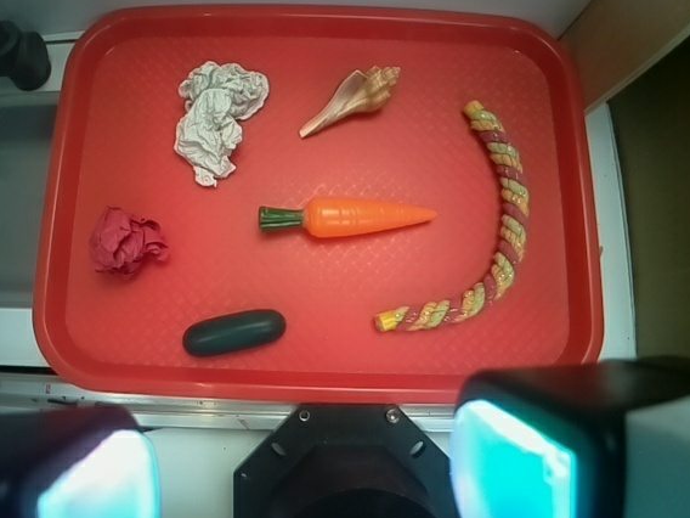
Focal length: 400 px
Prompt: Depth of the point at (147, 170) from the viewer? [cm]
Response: 28

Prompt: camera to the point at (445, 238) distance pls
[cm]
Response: 30

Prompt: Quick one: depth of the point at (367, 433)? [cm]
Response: 26

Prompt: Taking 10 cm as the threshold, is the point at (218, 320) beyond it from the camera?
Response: Yes

